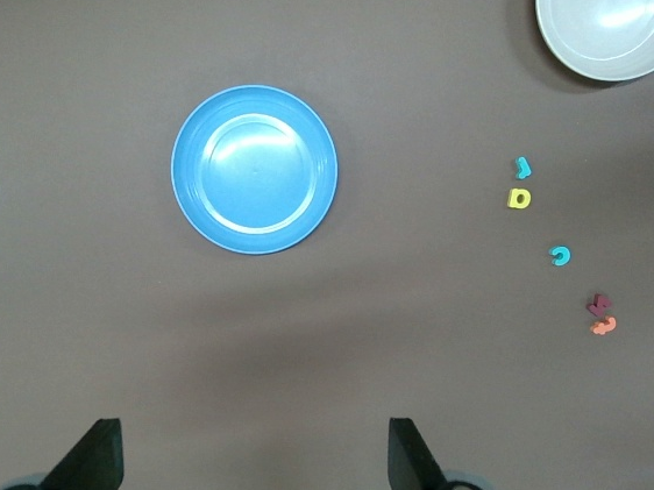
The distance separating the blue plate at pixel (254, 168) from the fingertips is 43 cm.
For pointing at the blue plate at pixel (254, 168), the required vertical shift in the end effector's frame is up.
